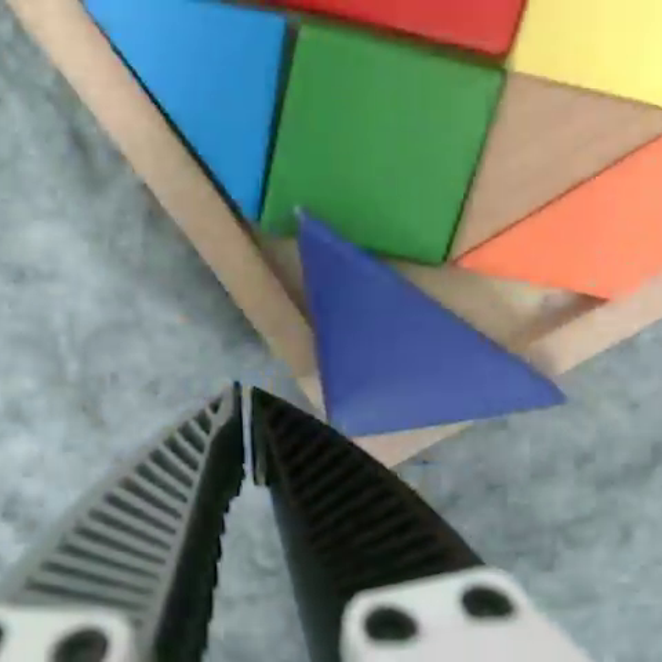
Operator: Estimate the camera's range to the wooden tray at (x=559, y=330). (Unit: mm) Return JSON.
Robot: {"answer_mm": 124}
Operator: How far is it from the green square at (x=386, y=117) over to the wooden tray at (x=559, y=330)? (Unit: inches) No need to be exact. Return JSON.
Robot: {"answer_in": 2}
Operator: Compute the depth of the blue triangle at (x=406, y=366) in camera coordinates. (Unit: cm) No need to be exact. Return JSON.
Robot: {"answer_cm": 11}
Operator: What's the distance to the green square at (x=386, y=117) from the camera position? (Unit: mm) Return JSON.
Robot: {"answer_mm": 103}
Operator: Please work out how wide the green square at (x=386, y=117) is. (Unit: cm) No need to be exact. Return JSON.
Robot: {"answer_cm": 3}
